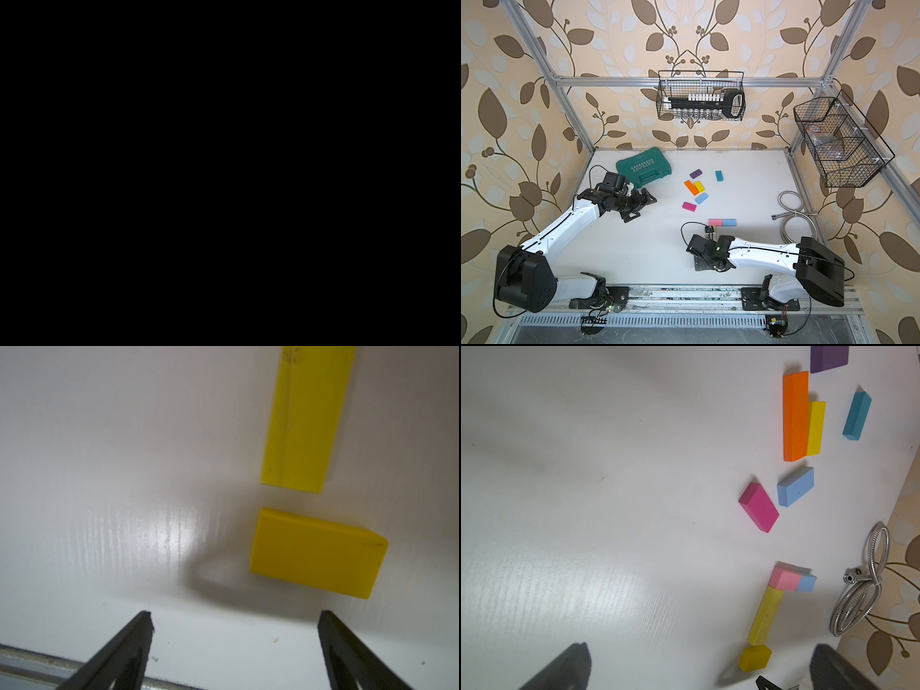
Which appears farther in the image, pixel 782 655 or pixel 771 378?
pixel 782 655

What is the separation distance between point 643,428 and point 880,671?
0.825 metres

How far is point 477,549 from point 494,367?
0.101 m

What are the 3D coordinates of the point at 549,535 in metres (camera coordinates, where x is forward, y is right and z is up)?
(0.170, -0.101, -0.013)

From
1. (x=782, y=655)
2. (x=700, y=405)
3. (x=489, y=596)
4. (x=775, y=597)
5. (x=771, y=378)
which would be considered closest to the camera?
(x=489, y=596)

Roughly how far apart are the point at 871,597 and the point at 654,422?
67.3 cm

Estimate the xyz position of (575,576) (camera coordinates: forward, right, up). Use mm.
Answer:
(187, -91, -45)

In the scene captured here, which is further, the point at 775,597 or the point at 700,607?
the point at 775,597

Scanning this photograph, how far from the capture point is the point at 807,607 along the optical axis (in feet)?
1.440

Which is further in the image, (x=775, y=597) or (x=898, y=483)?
(x=898, y=483)

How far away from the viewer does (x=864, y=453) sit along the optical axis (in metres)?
0.412

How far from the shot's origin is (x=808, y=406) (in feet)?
0.902

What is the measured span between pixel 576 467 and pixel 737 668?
353mm

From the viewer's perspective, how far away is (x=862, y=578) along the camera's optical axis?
514 millimetres

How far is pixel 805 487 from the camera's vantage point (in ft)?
1.013

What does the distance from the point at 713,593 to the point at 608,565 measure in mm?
136

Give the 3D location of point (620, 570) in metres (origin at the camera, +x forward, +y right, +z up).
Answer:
(0.206, -0.062, -0.044)

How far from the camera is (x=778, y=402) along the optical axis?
26.2cm

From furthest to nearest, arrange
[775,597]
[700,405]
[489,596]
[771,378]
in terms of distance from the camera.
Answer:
[775,597], [771,378], [700,405], [489,596]

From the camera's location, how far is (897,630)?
1.906 ft

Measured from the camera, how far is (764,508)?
0.894 ft

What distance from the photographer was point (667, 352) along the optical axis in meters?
0.184

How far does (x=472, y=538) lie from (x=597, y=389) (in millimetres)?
120
